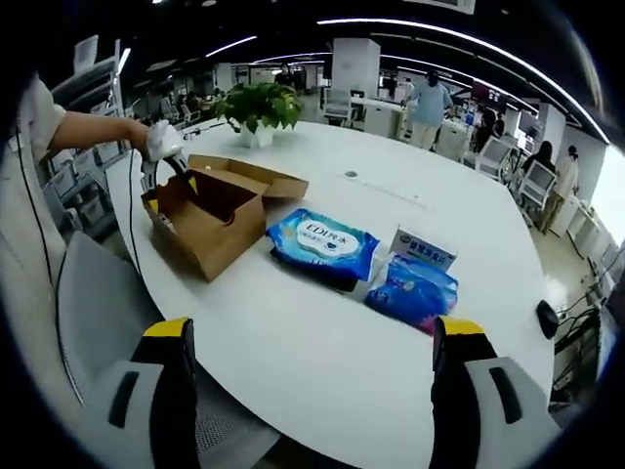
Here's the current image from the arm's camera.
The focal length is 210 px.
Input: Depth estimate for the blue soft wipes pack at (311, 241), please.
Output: 33.1 centimeters from the camera.
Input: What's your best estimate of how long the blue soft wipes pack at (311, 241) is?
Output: Looks like 17.4 centimeters.
